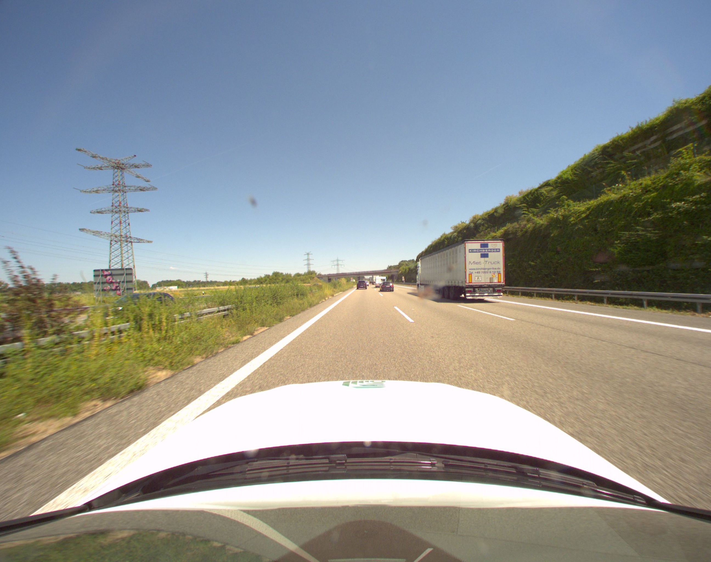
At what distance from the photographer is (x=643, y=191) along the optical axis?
52.5 feet

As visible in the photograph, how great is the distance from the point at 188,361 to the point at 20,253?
2.85 meters

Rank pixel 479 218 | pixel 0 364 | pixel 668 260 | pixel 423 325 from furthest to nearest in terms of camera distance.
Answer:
pixel 479 218, pixel 668 260, pixel 423 325, pixel 0 364

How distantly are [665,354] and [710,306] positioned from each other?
11535 millimetres

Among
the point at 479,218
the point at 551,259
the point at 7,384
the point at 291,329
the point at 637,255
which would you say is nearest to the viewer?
the point at 7,384

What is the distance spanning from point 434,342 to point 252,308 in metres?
6.91

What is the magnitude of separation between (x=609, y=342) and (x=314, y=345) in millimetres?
6826

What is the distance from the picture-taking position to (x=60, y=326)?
4.48 m

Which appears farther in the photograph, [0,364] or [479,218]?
[479,218]

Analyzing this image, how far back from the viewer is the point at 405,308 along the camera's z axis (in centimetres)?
1455

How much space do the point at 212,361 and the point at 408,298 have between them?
711 inches

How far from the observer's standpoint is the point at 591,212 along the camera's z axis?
19559 mm

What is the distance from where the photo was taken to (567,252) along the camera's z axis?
2141 centimetres

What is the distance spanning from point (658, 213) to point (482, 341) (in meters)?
16.7

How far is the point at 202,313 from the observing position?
7901mm

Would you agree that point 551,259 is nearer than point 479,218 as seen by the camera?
Yes

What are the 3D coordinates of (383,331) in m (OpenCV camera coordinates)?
(0.69, 1.54, 8.01)

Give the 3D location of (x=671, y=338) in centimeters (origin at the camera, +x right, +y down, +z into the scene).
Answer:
(747, 140, 638)

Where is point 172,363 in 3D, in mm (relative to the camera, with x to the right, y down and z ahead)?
(-3392, 1494, 4805)

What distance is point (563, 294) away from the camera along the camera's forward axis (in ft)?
65.0

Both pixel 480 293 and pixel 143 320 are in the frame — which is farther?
pixel 480 293

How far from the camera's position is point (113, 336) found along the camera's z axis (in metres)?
4.72

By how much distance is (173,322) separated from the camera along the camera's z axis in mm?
5400
